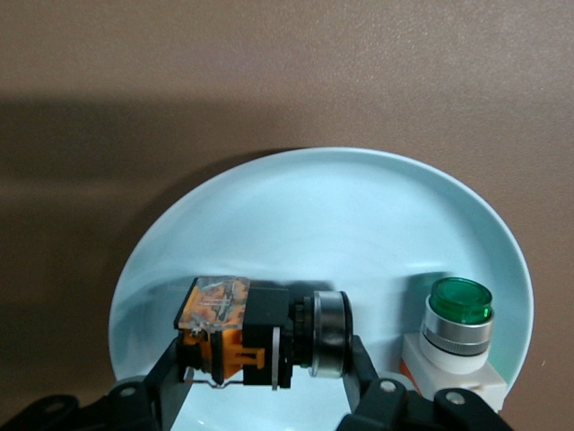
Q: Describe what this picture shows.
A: A black two-fingered gripper holds a black and orange component over a pale blue round plate on a brown surface, with a white component with a green cap at the right.
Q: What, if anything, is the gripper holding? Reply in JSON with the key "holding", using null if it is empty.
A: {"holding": "black and orange component with a silver ring"}
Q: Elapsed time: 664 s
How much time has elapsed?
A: The elapsed time is 664 s.
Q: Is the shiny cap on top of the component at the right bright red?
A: No, the cap on that component is green.
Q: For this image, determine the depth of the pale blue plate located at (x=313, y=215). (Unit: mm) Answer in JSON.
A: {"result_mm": 148}
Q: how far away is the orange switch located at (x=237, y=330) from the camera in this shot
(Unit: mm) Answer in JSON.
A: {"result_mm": 128}
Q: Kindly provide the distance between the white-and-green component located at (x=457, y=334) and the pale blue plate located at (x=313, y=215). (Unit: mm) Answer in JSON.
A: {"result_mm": 76}
